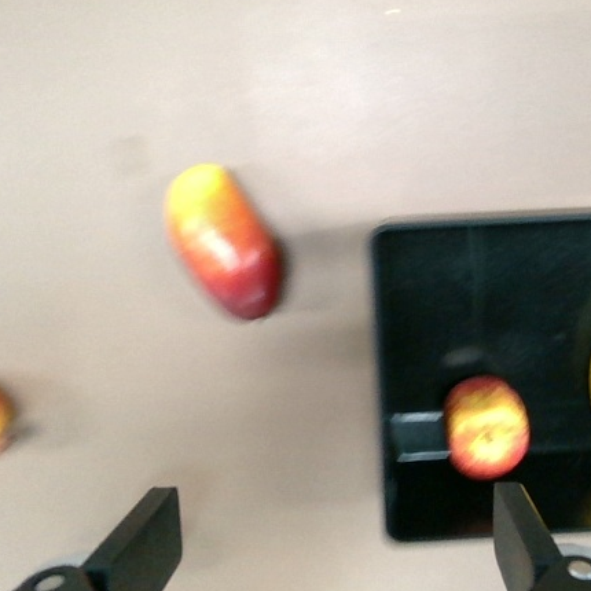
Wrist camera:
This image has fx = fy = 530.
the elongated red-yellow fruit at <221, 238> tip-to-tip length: 118 millimetres
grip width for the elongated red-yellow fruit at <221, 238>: 63 millimetres
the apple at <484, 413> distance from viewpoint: 420 millimetres
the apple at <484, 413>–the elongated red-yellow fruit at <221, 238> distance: 240 millimetres
